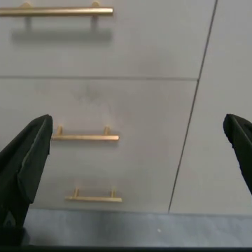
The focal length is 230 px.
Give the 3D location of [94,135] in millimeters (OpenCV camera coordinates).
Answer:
(-57, 17, 417)

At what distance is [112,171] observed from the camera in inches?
20.14

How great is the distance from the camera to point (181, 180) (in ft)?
1.730

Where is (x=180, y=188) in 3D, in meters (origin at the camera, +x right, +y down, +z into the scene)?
(0.130, 0.151, 0.548)

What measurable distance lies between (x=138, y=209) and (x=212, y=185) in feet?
0.703

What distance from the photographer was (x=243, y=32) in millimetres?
292

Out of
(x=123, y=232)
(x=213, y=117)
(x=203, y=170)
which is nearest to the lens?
(x=213, y=117)

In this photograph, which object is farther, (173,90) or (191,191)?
(191,191)

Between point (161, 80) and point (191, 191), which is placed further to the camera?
point (191, 191)

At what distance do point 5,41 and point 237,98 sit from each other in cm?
35.8

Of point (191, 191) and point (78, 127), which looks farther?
point (191, 191)

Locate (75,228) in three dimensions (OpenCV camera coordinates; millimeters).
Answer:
(-160, 324, 716)

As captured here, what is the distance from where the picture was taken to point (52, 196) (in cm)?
60.6

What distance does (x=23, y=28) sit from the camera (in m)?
0.300

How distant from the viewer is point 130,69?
336mm

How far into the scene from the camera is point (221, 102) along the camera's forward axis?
0.371m

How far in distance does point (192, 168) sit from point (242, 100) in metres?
0.188

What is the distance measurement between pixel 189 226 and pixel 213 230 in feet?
0.248

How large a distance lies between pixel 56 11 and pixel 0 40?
10.5 cm

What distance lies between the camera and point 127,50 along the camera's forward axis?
1.038 ft

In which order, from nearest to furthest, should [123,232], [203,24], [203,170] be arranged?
1. [203,24]
2. [203,170]
3. [123,232]

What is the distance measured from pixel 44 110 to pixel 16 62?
3.68 inches

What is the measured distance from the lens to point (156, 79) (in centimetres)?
34.6
